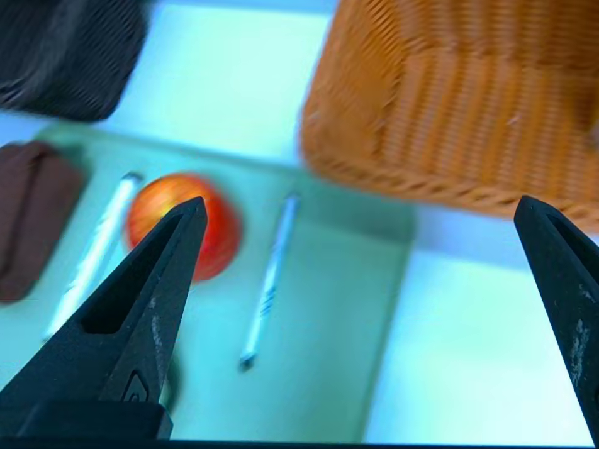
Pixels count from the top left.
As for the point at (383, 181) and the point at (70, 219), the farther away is the point at (70, 219).
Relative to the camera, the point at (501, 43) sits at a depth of 12.6 in.
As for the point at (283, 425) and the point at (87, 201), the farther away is the point at (87, 201).
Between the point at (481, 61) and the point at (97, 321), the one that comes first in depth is the point at (97, 321).
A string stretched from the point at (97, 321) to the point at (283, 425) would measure 9.6 in.
